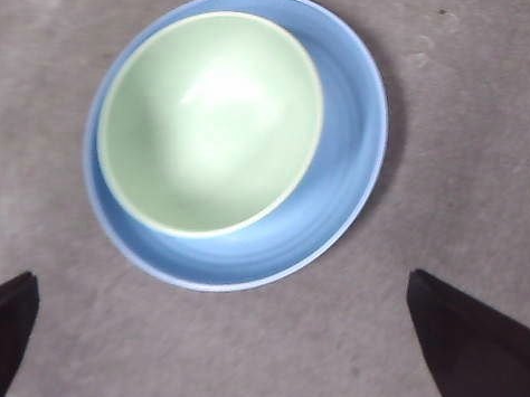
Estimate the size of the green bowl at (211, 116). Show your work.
Real size: about 13.8 cm
Opposite edges: (98, 123), (321, 123)
Apparent size = 321 - 98 = 223 px
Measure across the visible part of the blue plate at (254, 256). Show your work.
Real size: about 19.9 cm
Opposite edges: (84, 140), (385, 140)
Apparent size = 385 - 84 = 301 px
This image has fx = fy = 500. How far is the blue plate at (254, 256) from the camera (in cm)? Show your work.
Distance from the camera = focal length * real size / apparent size = 500 * 19.9 / 301 = 33.1 cm
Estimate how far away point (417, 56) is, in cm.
32.5
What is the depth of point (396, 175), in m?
0.311
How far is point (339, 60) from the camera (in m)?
0.326
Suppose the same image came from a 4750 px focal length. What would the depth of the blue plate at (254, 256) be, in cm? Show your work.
Distance from the camera = focal length * real size / apparent size = 4750 * 19.9 / 301 = 314.0 cm
